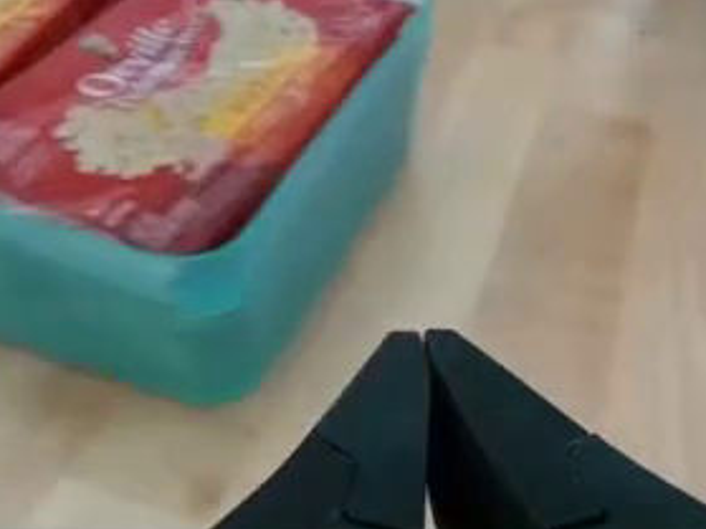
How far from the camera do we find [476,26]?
1.482ft

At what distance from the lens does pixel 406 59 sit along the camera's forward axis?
1.010 ft

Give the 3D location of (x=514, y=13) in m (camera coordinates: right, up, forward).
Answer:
(0.092, 0.143, 0.462)

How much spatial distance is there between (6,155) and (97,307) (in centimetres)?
5.9

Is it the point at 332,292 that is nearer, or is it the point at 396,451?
the point at 396,451

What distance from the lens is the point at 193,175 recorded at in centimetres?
24.4

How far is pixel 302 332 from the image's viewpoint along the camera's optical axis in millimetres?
278

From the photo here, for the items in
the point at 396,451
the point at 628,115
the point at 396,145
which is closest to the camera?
the point at 396,451

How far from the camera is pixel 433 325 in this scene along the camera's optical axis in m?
0.278

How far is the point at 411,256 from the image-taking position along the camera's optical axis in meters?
0.305

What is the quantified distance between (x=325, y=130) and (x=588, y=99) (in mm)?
185

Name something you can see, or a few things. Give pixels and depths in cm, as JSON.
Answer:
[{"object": "basket", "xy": [140, 322], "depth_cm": 23.0}]

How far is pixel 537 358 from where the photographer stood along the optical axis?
0.266 meters

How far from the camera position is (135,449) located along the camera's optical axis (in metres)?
0.244

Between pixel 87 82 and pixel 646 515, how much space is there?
0.261 meters

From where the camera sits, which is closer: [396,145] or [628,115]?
[396,145]

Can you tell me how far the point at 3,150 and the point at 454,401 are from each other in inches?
8.34

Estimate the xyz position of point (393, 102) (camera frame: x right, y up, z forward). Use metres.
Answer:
(0.015, 0.062, 0.310)
